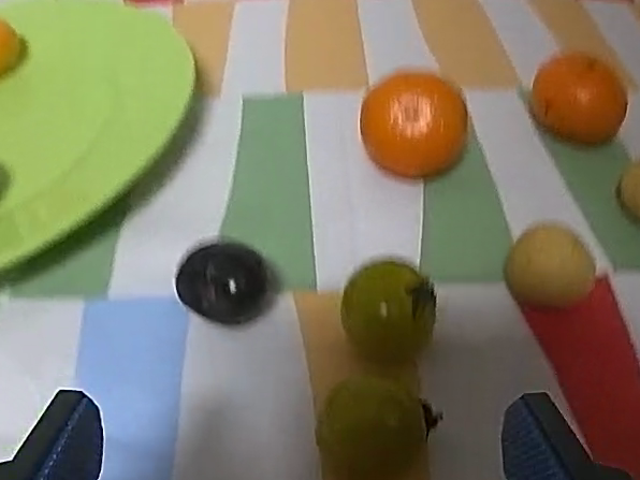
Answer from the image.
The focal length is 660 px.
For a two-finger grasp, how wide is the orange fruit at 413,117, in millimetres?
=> approx. 39 mm
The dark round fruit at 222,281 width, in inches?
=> approx. 1.1 in
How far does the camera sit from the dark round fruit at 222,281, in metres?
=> approx. 0.188 m
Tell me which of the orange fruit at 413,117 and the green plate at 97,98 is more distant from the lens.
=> the green plate
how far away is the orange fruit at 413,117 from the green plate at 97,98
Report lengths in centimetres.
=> approx. 14.5 cm
